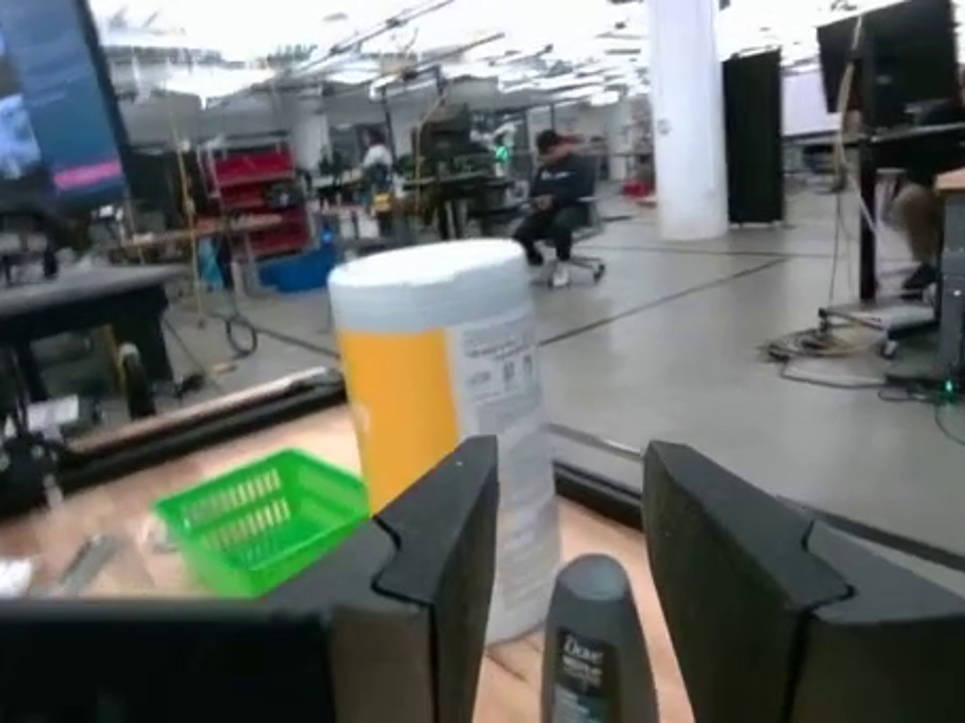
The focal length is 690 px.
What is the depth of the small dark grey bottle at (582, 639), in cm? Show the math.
Actual size ≈ 3.7 cm
Edge pixels: (546, 639), (643, 639)
Size in pixels = 643 − 546 = 97 px
Depth = focal length × actual size / size in pixels = 690 × 3.7 / 97 = 26.3 cm
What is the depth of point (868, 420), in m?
2.623
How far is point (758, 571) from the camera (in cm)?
6.6
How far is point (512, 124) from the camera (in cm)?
596.2
